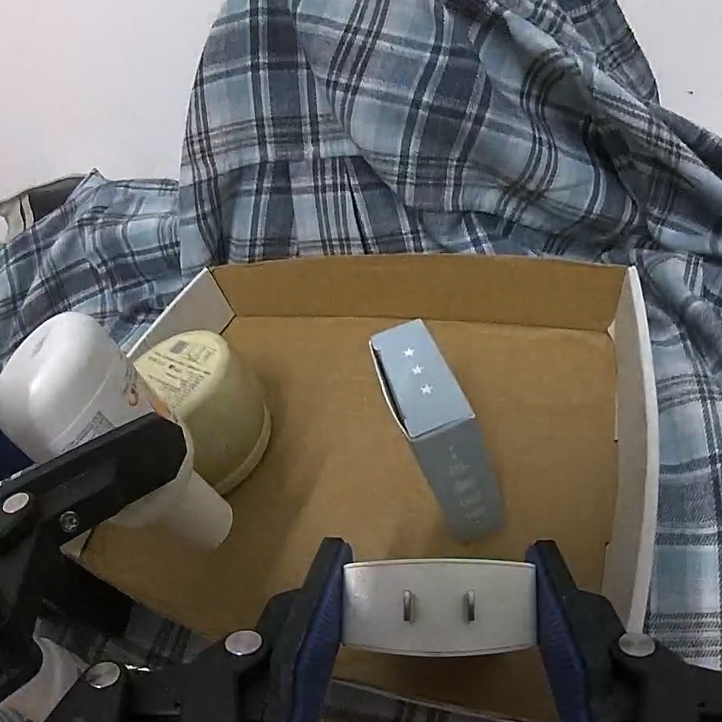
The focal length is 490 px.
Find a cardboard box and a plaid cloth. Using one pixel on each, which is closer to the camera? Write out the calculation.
Cardboard box: at (424, 395), depth ≈ 13.1 cm
Plaid cloth: at (428, 77), depth ≈ 18.2 cm
Depths: 13.1 < 18.2
Closer: cardboard box
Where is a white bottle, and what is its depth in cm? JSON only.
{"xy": [68, 385], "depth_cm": 9.1}
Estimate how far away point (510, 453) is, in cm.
19.3
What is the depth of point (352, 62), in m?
0.179
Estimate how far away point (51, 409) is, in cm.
9.0
